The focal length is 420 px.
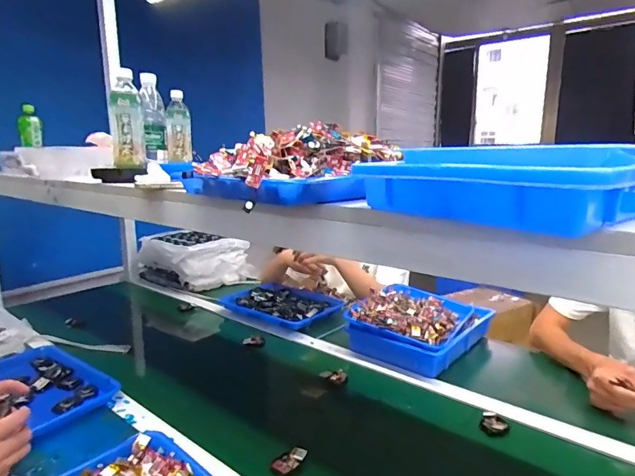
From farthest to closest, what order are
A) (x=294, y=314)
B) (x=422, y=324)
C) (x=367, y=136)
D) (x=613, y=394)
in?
(x=294, y=314), (x=422, y=324), (x=613, y=394), (x=367, y=136)

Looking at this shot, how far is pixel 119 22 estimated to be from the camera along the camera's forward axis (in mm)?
1386

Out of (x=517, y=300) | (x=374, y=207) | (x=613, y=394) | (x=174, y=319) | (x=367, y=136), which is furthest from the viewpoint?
(x=517, y=300)

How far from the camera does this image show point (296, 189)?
407 millimetres

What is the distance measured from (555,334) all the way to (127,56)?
4.969 ft

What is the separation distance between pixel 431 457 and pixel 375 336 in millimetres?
263

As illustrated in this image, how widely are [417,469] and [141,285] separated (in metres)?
1.068

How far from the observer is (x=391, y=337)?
3.012 feet

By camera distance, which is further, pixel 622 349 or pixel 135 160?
pixel 622 349

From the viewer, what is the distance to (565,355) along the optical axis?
0.884m

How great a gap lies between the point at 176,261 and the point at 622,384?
1.149 metres

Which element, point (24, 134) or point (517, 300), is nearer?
point (24, 134)

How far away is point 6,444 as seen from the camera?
21.14 inches

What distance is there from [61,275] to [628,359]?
6.452ft

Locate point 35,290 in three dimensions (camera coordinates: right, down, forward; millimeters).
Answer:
(-1124, 209, 1692)

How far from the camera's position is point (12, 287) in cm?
155.1

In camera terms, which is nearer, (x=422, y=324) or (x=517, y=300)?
(x=422, y=324)

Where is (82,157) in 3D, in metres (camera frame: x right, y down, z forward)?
(-0.517, -0.178, 0.935)

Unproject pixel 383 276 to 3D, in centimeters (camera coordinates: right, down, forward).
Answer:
(20.0, 11.7, 127.9)

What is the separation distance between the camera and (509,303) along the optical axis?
2363 mm

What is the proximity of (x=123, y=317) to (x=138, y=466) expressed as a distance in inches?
35.23

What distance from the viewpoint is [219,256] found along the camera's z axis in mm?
1445

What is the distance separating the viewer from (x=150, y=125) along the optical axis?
2.833 ft
